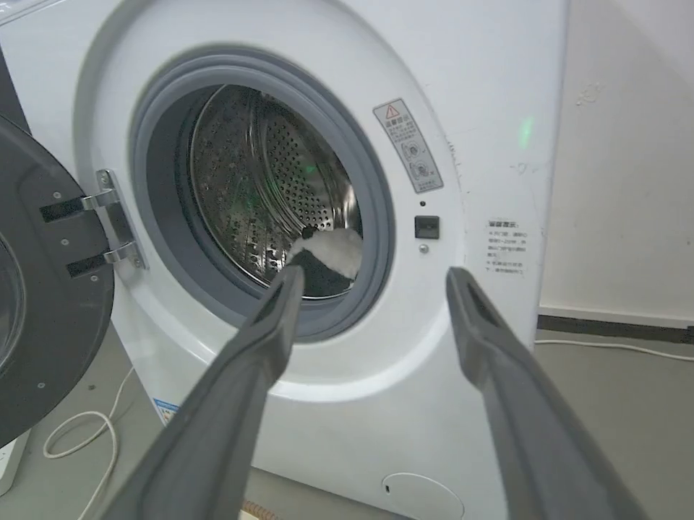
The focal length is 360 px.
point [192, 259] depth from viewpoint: 0.51 m.
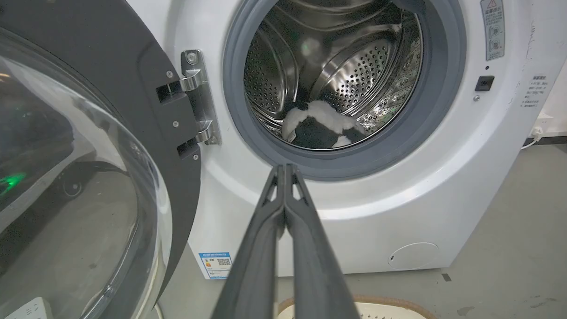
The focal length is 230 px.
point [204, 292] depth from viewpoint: 0.57 m.
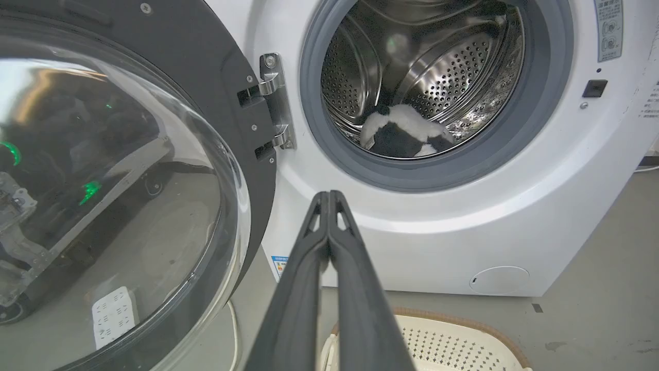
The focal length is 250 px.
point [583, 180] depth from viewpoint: 0.35 m.
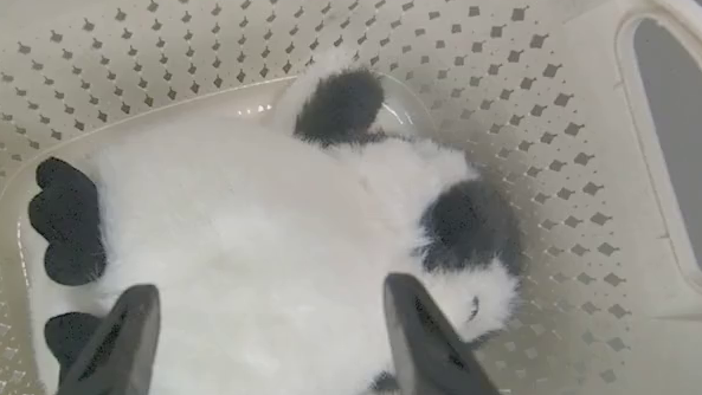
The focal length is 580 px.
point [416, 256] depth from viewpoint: 0.25 m.
